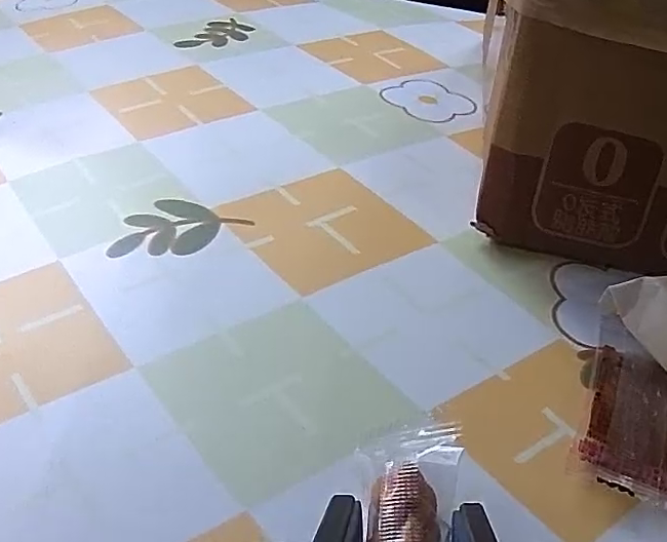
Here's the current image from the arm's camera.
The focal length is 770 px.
Q: which is deeper the flat red-brown packet at x=658, y=441 or the checked tablecloth at x=27, y=221
A: Of the flat red-brown packet at x=658, y=441 and the checked tablecloth at x=27, y=221, the camera is farther from the checked tablecloth.
Q: Along the viewing direction, how far away is point x=433, y=334, in centimetres?
A: The estimated depth of point x=433, y=334 from the camera is 22 cm.
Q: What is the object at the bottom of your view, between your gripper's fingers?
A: a small wrapped snack
Q: How far off is the flat red-brown packet at x=658, y=441 from point x=306, y=376, in centimetres?
A: From point x=306, y=376 to the flat red-brown packet at x=658, y=441 it is 10 cm.
Q: Which is at a greater distance from the camera, point x=306, y=376 or point x=455, y=40?
A: From the camera's viewpoint, the farther of point x=306, y=376 and point x=455, y=40 is point x=455, y=40.
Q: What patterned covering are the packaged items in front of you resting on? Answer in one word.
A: tablecloth
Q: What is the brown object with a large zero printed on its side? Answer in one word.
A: box
